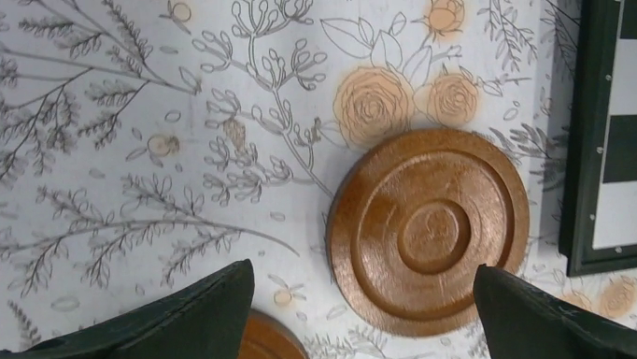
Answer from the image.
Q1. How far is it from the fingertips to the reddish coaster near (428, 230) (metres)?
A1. Approx. 0.068 m.

